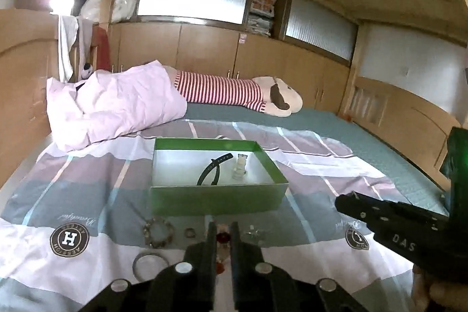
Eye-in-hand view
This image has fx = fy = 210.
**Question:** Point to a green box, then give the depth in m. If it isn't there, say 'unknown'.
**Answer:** (215, 199), 0.391 m

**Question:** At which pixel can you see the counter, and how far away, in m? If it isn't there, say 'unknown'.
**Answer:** unknown

